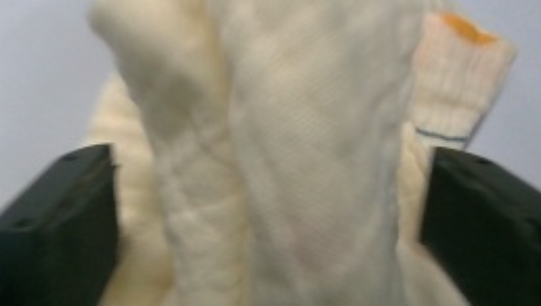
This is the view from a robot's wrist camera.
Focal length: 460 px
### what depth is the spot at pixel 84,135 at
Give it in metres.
About 0.143 m.

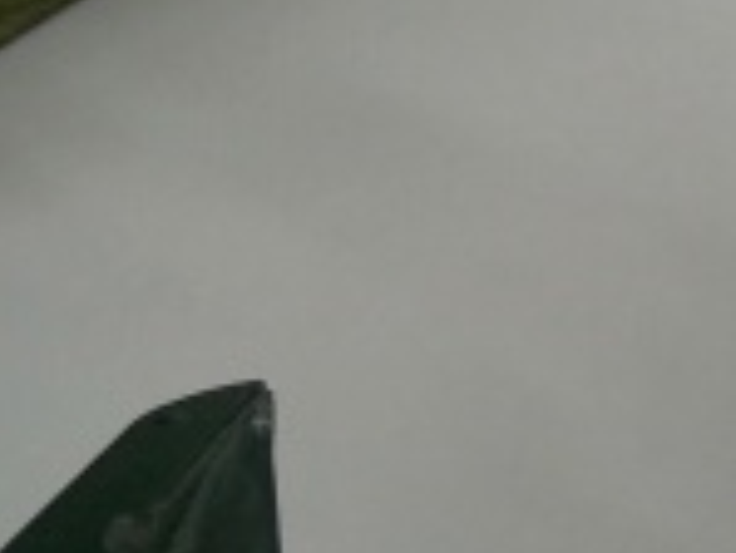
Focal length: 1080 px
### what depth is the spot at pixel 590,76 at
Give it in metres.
About 0.282 m.

